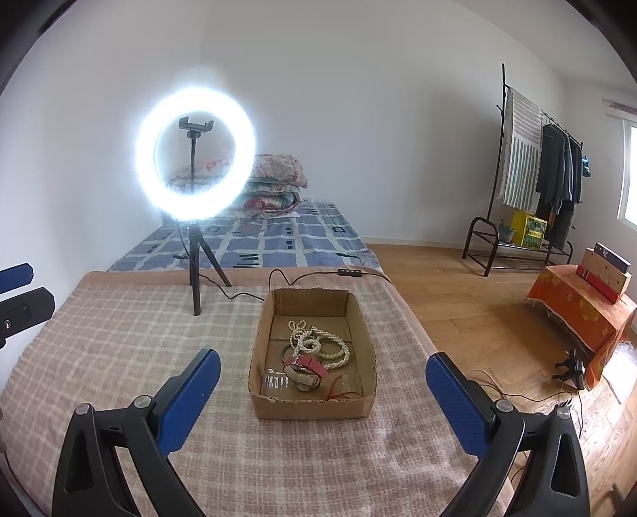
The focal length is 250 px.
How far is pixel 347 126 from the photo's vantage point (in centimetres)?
155.2

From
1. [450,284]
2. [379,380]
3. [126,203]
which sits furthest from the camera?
[450,284]

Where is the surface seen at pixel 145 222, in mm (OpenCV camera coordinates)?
(-837, -189, 988)

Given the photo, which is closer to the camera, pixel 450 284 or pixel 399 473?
pixel 399 473

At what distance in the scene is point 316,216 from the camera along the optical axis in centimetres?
138.6

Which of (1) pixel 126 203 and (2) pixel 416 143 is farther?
(2) pixel 416 143

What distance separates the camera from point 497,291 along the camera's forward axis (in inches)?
52.62

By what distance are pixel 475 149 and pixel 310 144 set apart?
138.8cm

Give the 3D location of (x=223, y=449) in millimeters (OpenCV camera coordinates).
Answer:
(-126, 245, 235)

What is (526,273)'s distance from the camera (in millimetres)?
1652

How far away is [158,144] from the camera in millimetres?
411

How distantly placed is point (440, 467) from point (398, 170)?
1.825m

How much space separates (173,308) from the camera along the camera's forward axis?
1.648ft

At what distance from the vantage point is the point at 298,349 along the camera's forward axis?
41.3 centimetres

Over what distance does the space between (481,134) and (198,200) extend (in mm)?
2211

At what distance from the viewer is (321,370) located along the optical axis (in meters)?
0.321

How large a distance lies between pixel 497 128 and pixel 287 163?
6.346ft

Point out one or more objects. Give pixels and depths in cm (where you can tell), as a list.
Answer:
- red-strapped watch [308,367]: 31.4 cm
- tripod [195,259]: 50.7 cm
- orange-covered stand [581,315]
- clothes rack [496,164]
- dark ring-shaped bangle [286,351]
- open cardboard box [261,348]: 38.3 cm
